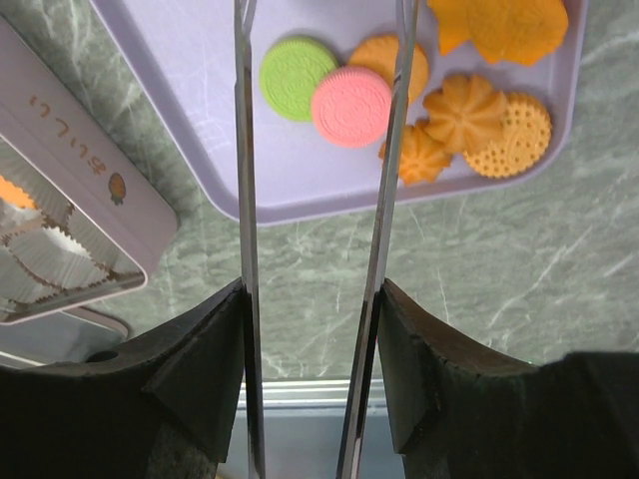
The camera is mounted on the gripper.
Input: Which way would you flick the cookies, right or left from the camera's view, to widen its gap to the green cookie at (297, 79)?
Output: Right.
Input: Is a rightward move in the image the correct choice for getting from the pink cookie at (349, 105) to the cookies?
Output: Yes.
